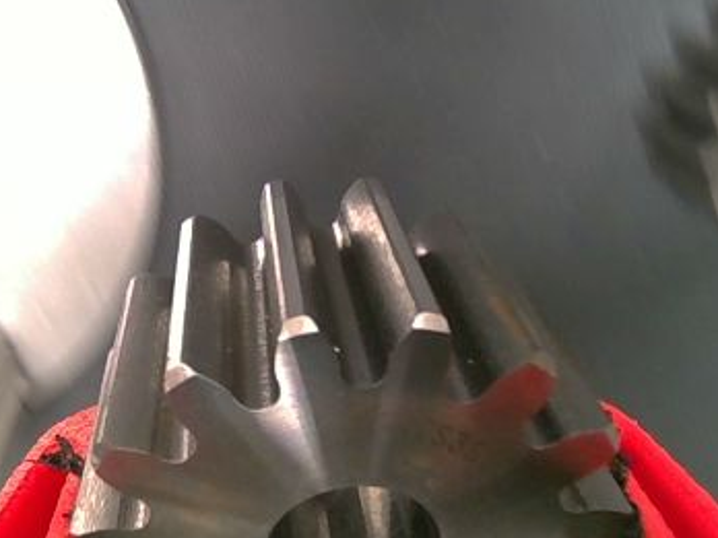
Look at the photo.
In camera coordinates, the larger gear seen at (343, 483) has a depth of 7.0cm.
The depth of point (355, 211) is 8.8cm.
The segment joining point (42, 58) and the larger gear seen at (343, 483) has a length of 9.8cm.
